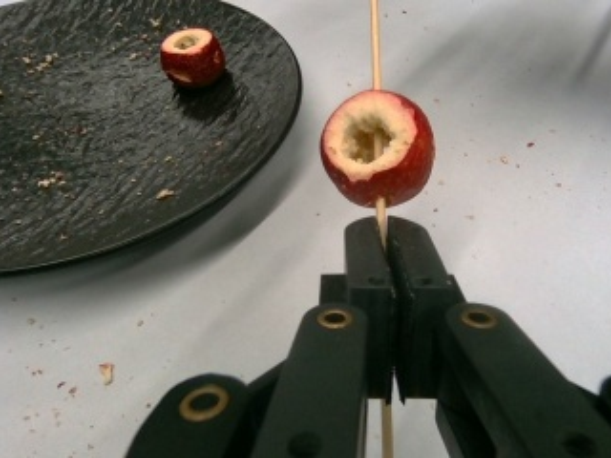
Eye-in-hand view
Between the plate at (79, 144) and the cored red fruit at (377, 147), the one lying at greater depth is the plate.
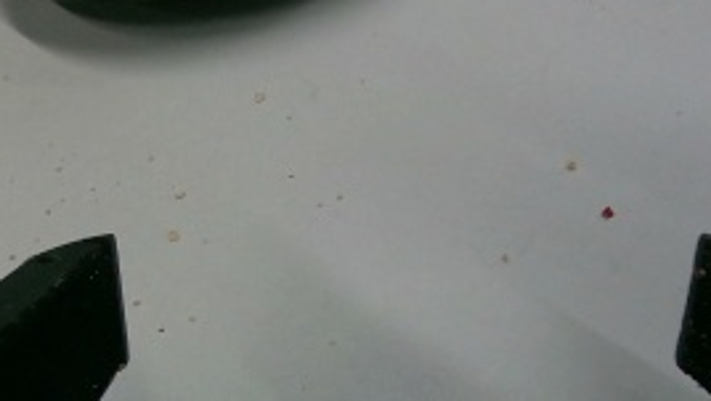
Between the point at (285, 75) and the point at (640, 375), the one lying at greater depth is the point at (285, 75).
